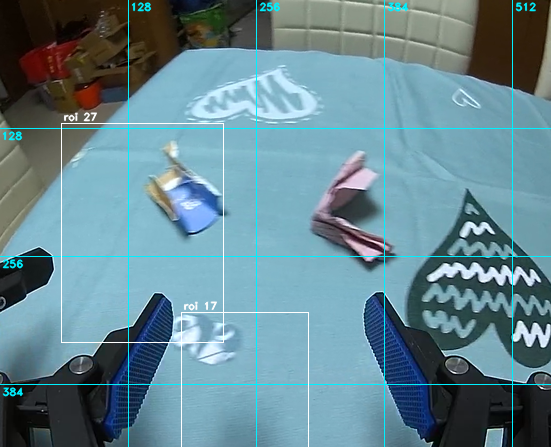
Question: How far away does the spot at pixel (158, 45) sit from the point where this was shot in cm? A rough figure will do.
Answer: 193 cm or so.

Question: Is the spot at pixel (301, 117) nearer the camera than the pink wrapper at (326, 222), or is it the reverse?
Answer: The pink wrapper at (326, 222) sits closer.

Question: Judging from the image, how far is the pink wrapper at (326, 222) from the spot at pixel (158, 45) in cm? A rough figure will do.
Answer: About 224 cm apart.

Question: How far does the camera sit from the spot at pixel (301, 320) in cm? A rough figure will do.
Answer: Estimated at 21 cm.

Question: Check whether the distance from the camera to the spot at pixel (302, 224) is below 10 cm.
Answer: no

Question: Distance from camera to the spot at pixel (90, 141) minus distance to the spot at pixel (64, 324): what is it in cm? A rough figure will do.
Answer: About 16 cm.

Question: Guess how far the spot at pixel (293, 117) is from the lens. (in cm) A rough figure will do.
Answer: About 36 cm.

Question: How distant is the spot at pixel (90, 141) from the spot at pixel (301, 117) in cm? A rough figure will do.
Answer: Somewhere around 27 cm.

